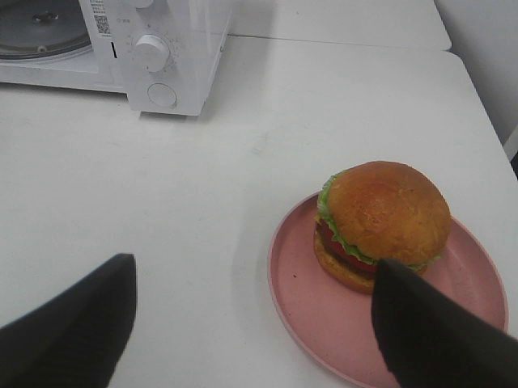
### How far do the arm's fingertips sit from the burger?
22.2 centimeters

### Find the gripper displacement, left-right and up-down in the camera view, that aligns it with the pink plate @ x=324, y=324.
right by 5.9 centimeters, down by 17.0 centimeters

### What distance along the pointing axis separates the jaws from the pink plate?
18.0 centimeters

